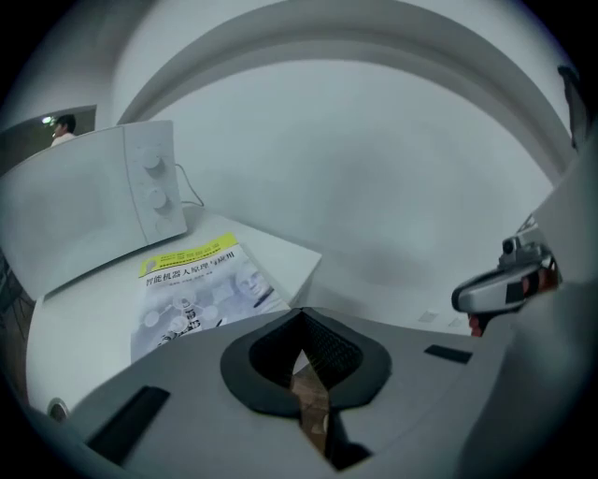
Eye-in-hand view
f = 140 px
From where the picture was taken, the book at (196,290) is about 16 cm away.
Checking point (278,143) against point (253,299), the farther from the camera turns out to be point (278,143).
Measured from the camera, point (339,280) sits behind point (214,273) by 46 cm.
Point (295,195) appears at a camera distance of 54 cm.
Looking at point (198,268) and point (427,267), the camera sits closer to point (198,268).
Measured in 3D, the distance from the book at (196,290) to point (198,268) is 5 cm.
